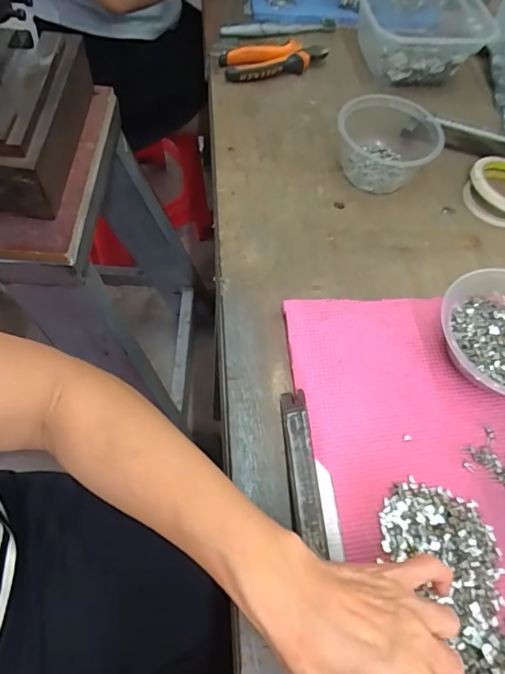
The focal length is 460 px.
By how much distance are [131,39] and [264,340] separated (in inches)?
26.67

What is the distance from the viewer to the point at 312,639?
10.19 inches

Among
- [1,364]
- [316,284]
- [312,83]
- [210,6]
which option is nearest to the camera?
[1,364]

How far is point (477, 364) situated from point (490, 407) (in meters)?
0.042

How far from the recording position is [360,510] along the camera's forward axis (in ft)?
1.184

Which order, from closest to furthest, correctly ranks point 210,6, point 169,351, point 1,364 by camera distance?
point 1,364, point 210,6, point 169,351

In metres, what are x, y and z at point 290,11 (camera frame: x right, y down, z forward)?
(0.058, -0.485, 0.669)

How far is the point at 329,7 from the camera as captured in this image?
2.243 feet

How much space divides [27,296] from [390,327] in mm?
428

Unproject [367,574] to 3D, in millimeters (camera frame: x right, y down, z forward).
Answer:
(71, 146, 294)

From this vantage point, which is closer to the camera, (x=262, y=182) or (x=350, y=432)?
(x=350, y=432)

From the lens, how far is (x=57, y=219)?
0.531 meters

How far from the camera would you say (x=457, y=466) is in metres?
0.382

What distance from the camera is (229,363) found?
1.370ft

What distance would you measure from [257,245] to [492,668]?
38.3 cm

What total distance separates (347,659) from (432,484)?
0.520 ft

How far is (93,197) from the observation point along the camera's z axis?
56.9cm

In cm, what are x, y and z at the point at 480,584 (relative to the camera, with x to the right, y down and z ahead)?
(16.1, 17.4, 33.8)

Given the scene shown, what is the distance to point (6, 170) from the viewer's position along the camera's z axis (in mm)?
462

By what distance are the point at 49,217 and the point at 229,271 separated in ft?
0.744

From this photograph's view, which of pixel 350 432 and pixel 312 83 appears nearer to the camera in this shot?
pixel 350 432

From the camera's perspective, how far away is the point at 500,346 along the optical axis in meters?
0.413

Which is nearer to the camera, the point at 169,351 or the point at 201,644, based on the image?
the point at 201,644
